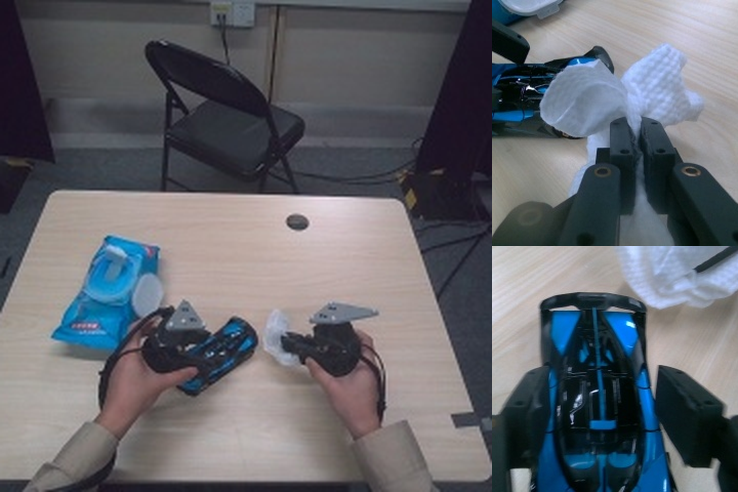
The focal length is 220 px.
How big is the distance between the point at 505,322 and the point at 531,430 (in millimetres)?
127

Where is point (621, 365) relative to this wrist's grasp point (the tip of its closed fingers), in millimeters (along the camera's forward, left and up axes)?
(10, -11, 10)

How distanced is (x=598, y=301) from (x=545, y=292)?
0.066m

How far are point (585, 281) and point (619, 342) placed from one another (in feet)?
0.319

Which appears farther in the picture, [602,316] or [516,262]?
[516,262]

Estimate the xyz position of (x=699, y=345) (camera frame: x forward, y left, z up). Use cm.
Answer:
(18.6, -6.5, 1.8)

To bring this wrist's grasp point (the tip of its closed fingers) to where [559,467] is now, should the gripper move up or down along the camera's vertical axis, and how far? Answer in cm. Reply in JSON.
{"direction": "down", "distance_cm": 3.7}

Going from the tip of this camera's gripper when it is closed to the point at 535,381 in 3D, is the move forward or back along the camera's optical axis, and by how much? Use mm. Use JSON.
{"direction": "back", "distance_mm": 37}

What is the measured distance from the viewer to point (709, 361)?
18.0cm

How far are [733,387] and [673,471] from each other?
0.077m

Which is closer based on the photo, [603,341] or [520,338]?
[603,341]

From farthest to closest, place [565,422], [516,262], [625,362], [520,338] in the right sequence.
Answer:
[516,262] → [520,338] → [625,362] → [565,422]

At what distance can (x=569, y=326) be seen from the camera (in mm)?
136

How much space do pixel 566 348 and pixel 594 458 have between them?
0.203 feet

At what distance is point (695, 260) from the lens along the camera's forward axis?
146mm

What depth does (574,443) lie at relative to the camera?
0.102 metres

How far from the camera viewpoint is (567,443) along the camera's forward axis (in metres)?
0.102

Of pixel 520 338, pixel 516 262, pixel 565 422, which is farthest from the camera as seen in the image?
pixel 516 262

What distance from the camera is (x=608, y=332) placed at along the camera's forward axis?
13.6 cm

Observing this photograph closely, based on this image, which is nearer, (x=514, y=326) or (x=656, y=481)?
(x=656, y=481)

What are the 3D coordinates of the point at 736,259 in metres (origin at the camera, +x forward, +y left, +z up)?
(0.149, -0.074, 0.067)

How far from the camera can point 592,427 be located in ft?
0.332

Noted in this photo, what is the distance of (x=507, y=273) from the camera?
0.189m

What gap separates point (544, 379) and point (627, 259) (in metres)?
0.107

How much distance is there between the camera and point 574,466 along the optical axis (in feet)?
0.328

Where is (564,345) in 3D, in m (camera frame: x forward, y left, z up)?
(0.127, 0.030, 0.014)

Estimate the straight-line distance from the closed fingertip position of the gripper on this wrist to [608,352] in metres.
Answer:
0.022
